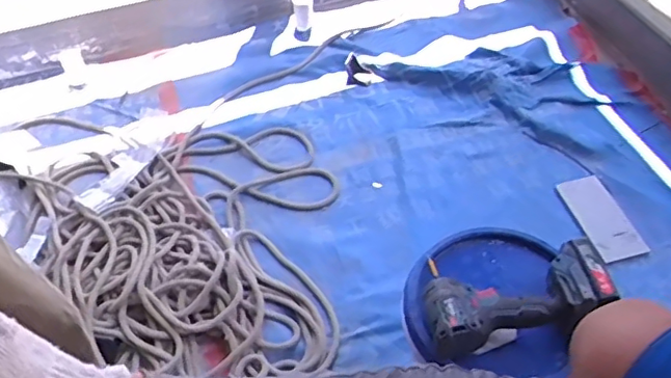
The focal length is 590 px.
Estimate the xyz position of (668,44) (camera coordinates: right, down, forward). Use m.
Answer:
(0.649, -0.282, 1.157)

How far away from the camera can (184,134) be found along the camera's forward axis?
141.4 cm

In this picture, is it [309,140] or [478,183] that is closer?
[478,183]

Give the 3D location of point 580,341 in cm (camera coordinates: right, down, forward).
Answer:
(20.6, 12.8, 50.0)

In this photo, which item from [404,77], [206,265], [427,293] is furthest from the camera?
[404,77]

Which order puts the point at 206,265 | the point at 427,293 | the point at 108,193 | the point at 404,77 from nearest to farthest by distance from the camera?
the point at 427,293 < the point at 206,265 < the point at 108,193 < the point at 404,77

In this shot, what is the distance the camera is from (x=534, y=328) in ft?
2.498

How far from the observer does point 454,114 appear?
4.462 feet

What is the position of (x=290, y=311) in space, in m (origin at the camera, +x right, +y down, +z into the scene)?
(-0.084, 0.226, 1.100)

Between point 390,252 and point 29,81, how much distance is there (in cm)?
111.4

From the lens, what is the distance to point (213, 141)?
139.4cm

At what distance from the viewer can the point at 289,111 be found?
4.704 feet

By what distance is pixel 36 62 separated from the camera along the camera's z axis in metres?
1.592

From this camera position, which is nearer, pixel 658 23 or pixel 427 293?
pixel 427 293

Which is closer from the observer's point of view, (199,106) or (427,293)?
(427,293)

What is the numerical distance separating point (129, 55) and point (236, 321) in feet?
3.040

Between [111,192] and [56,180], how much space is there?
0.483 feet

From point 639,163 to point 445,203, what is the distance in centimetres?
39.4

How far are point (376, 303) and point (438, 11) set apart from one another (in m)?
0.945

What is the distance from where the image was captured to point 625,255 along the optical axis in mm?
1104

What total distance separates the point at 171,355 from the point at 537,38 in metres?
1.076

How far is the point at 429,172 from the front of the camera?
1.290m

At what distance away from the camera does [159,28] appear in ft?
5.291
